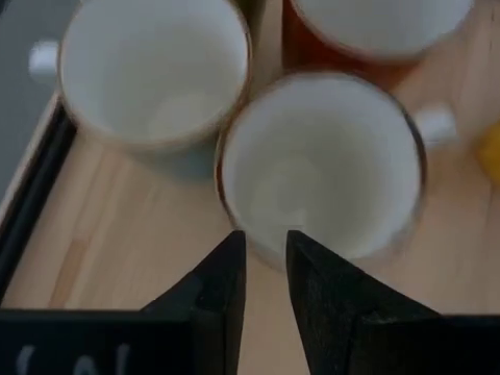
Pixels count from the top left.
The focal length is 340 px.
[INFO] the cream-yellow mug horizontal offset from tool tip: right by 2.6 cm
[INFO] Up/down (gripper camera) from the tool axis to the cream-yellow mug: up
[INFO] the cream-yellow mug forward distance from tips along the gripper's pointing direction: 5.0 cm
